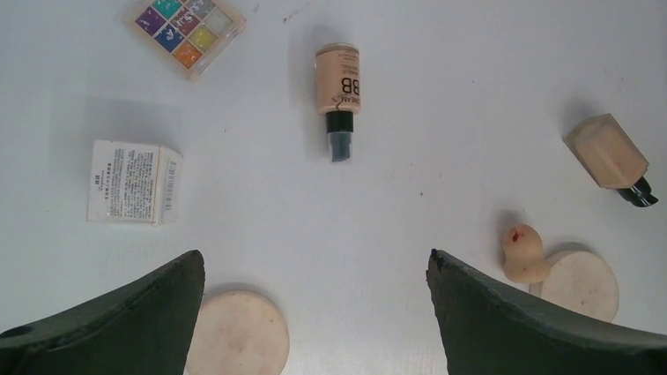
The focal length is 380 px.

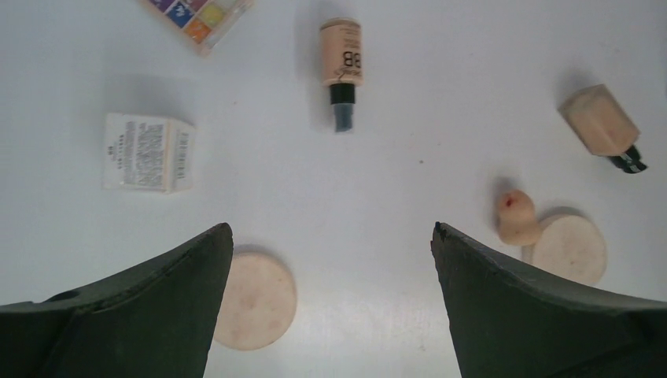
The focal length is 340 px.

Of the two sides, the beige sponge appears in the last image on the right.
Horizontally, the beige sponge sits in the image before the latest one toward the right.
